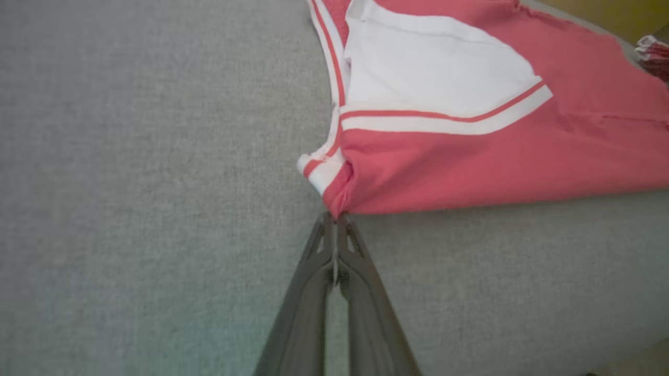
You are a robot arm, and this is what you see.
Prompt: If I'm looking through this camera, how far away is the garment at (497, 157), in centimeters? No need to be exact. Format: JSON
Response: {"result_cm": 15}

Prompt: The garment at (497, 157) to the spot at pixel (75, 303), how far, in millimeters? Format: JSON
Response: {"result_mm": 213}

